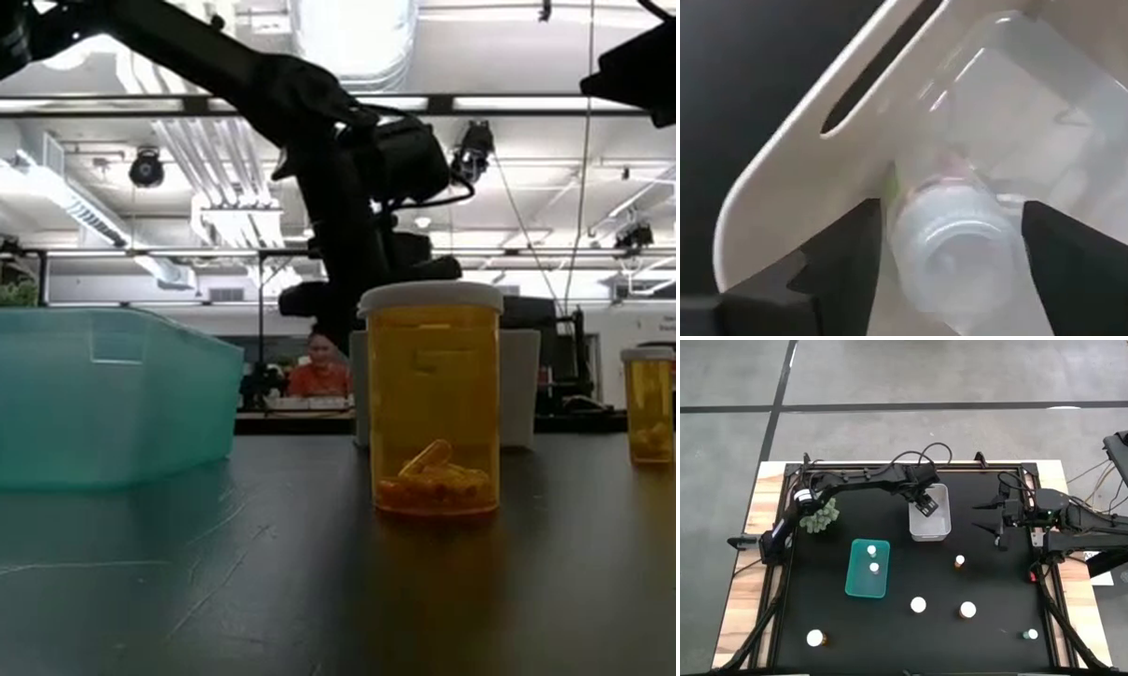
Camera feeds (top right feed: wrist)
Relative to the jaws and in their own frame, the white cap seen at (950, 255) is 0.2 centimeters to the left, 0.4 centimeters down and 1.3 centimeters back.
